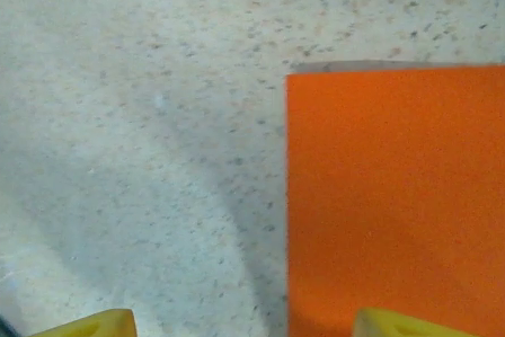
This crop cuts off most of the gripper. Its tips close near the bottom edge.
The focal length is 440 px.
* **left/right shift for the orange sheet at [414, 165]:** 7 centimetres to the right
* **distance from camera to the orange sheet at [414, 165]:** 17 centimetres
